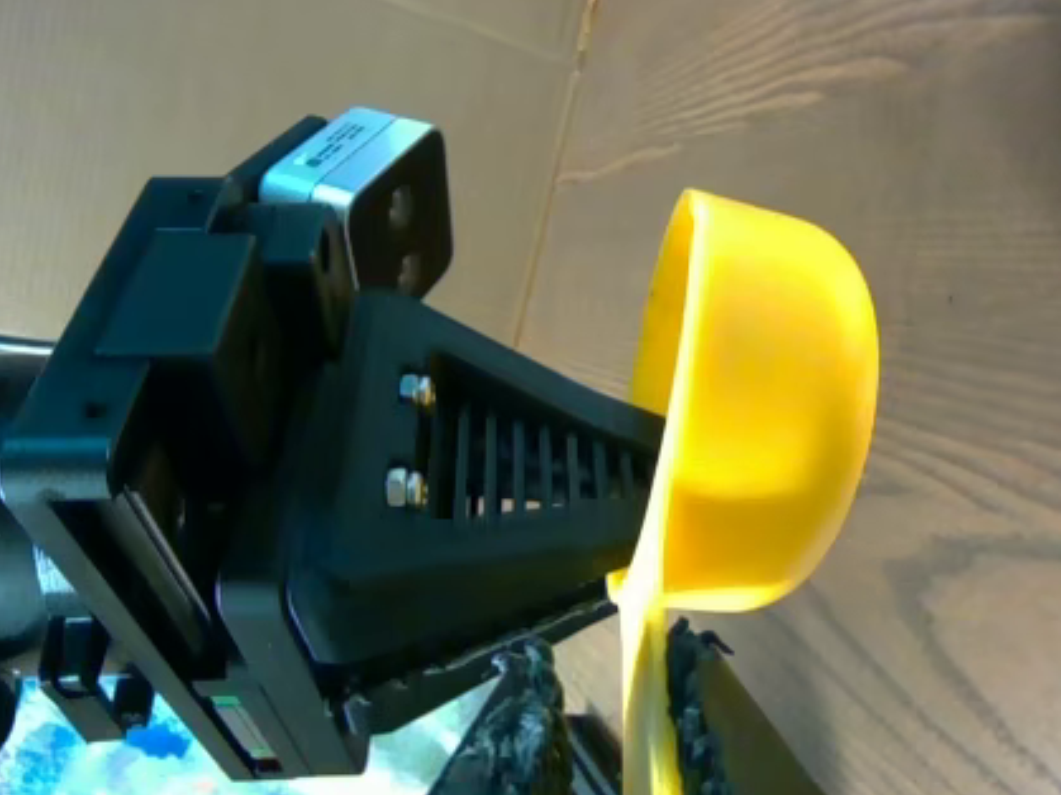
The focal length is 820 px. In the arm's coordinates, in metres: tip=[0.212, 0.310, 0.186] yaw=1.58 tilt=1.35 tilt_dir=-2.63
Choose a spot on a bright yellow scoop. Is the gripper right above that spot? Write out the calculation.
Bright yellow scoop: at (758, 353)
Going straight down, the gripper lands: right of the image
Offset right in the image ≈ 0.021 m (measured parallel to the ground, though from here the point appears left of the landing spot)
Offset up in the image ≈ 0.044 m
Image right, in the arm's axes = (cos(yaw), sin(yaw)) = (cos(1.58), sin(1.58)) = (-0.009, 1.000)
Image up, in the arm's axes = (-sin(yaw), cos(yaw)) = (-1.000, -0.009)
Move = offset right × image right + offset up × image up = 0.021 × (-0.009, 1.000) + 0.044 × (-1.000, -0.009) = (-0.044, 0.021) m
New position = tip + move = (0.212, 0.310) + (-0.044, 0.021) = (0.168, 0.331) m
Distance to move = √((-0.044)² + 0.021²) = 0.049 m
Lined up (within 0.02 m)? 0.049 ≥ 0.02, so no
